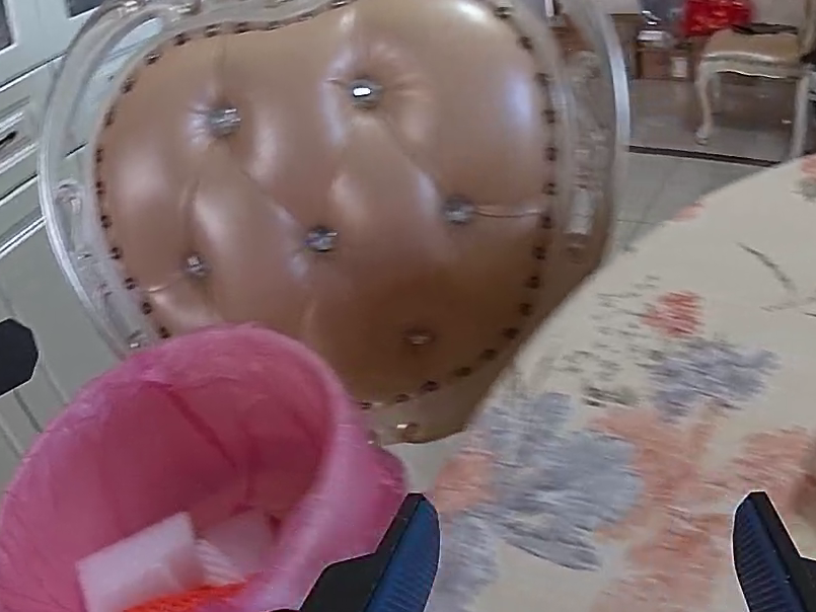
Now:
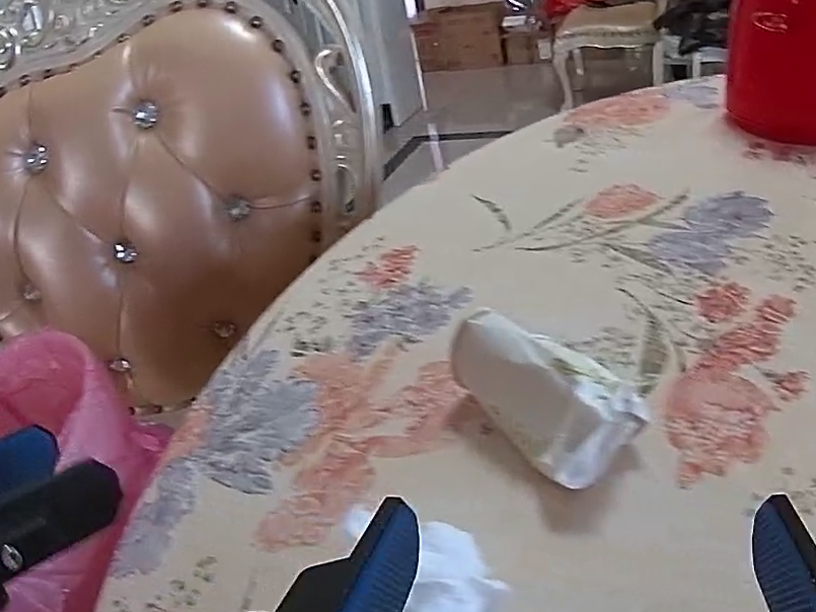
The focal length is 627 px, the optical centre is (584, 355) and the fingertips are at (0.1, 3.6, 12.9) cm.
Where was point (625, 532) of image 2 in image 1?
out of view
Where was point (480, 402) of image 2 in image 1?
out of view
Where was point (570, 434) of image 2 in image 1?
out of view
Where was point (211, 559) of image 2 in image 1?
out of view
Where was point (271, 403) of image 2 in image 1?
[574, 459]
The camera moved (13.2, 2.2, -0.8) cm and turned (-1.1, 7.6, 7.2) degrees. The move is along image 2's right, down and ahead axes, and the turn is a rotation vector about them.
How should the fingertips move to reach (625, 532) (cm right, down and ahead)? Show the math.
In image 1: out of view, so can't triangulate
Depth by eye ≈ 24.2 cm
Right of the camera ≈ 1.6 cm
Down from the camera ≈ 7.1 cm
Offset = (right, down, depth) − fingertips = (1.6, 7.1, 24.2) − (0.1, 3.6, 12.9) = (1.5, 3.5, 11.3) cm
Is that point where the fingertips would close? no
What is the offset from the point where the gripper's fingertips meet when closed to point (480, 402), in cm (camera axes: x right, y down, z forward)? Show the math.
In image 1: out of view, so can't triangulate
Depth by eye ≈ 28.2 cm
Right of the camera = (x − centre x) × depth / focal length = (480 − 584) × 28.2 / 627 = -4.7 cm
Down from the camera = (y − centre y) × depth / focal length = (402 − 355) × 28.2 / 627 = 2.1 cm
Offset = (right, down, depth) − fingertips = (-4.7, 2.1, 28.2) − (0.1, 3.6, 12.9) = (-4.8, -1.5, 15.3) cm
Is that point where the fingertips would close? no
